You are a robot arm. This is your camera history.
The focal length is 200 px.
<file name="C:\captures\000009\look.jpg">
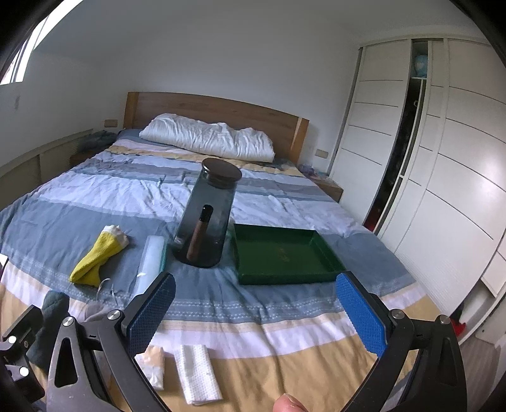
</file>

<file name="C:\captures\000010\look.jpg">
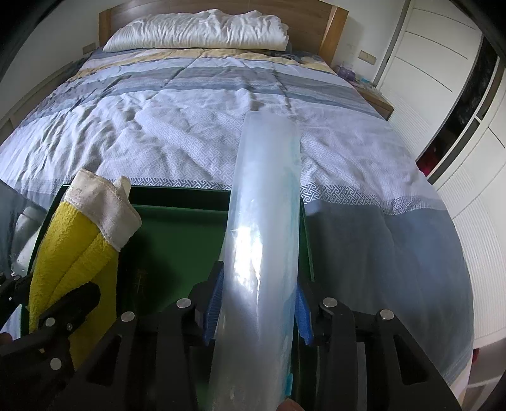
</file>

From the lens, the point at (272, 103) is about 338 mm away.
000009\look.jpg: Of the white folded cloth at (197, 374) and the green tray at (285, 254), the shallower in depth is the white folded cloth.
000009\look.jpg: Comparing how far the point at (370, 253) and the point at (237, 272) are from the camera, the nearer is the point at (237, 272).
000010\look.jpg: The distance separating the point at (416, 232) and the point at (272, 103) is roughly 330 mm.
